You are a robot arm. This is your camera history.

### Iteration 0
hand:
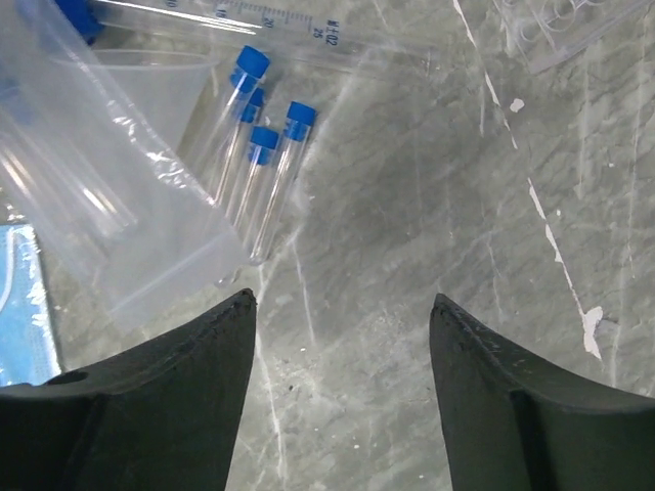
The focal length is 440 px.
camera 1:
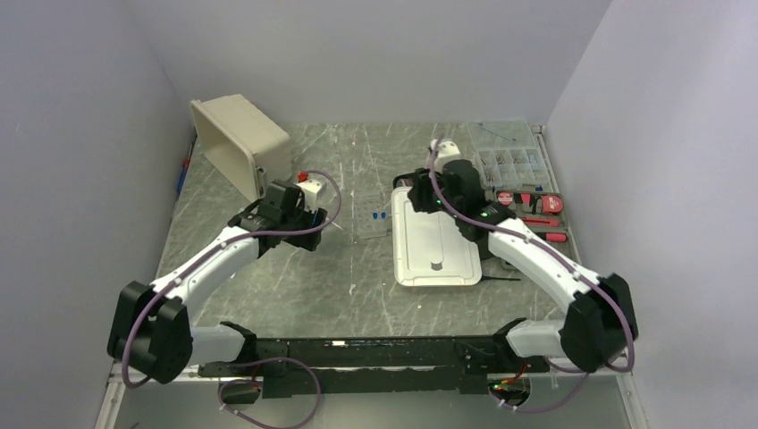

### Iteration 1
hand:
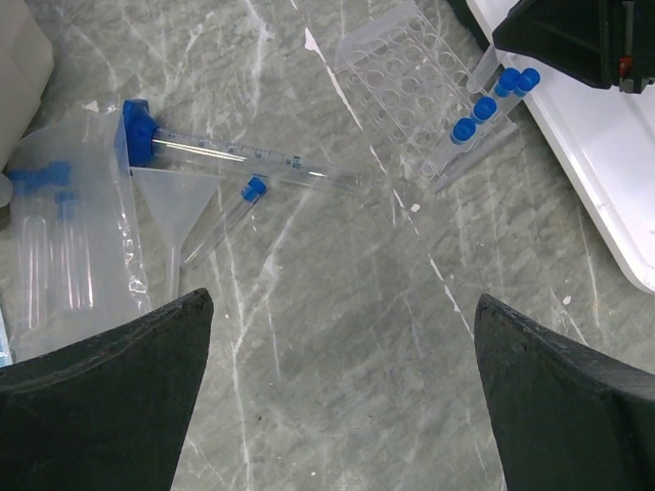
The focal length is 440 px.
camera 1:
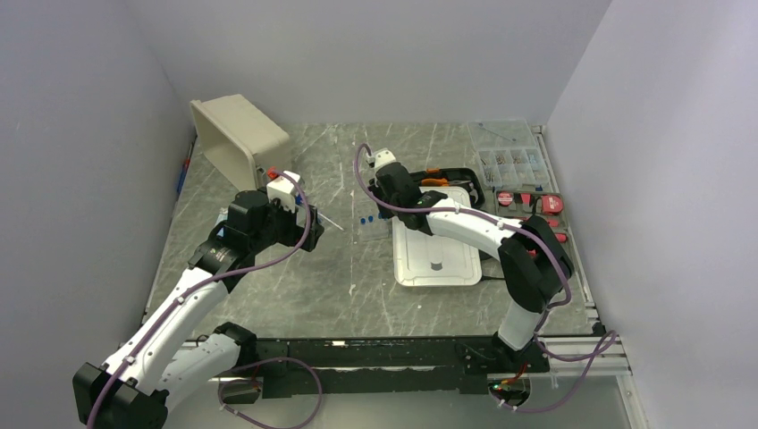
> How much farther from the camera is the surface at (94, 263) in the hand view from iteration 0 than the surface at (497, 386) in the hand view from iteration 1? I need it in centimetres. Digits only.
12.2
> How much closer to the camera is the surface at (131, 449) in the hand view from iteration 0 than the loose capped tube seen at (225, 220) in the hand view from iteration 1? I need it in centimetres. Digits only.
26.6
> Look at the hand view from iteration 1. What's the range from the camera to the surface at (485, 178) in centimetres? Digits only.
35.4
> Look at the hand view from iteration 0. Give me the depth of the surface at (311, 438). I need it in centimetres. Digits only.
25.7
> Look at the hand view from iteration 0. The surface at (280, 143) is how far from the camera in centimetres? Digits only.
22.4
